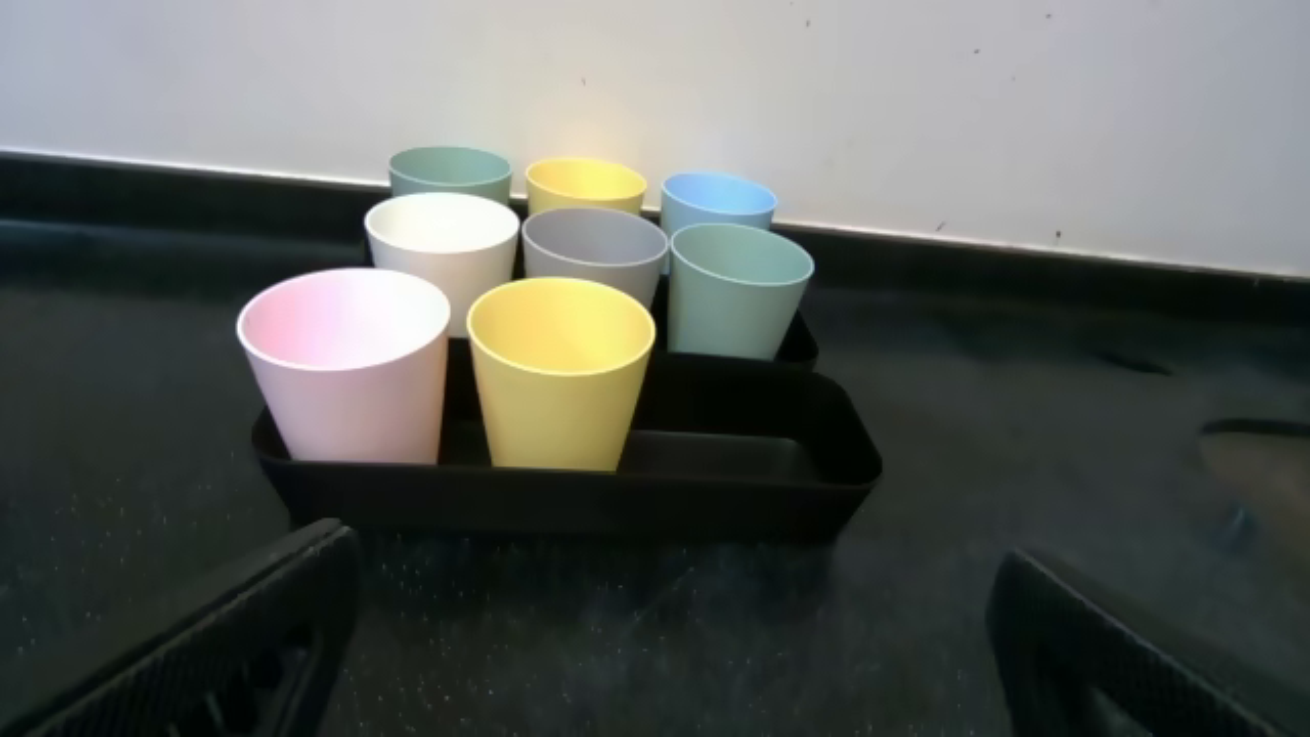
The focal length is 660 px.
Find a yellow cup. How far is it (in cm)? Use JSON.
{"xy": [561, 330], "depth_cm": 31.8}
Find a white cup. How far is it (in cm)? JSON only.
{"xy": [453, 218], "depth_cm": 37.5}
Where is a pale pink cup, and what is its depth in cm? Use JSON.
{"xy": [342, 328], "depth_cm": 28.9}
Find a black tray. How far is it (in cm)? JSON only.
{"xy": [752, 461], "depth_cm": 35.7}
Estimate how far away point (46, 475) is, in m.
0.291
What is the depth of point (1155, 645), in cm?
6.8
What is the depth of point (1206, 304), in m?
0.602
